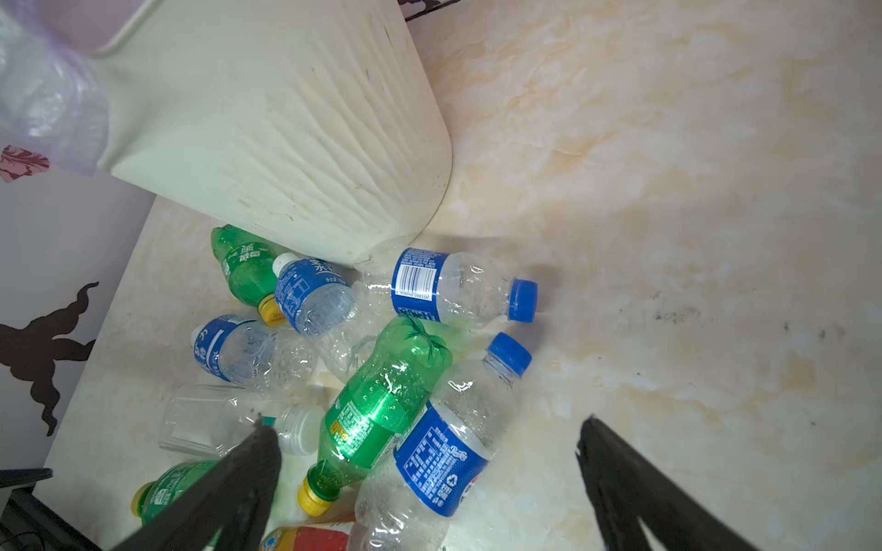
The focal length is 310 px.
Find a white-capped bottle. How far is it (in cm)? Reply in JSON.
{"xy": [258, 357], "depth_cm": 29.1}
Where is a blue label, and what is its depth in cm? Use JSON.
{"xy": [439, 465], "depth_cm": 19.6}
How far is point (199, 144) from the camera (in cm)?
16.3
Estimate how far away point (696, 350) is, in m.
0.206
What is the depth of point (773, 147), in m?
0.225
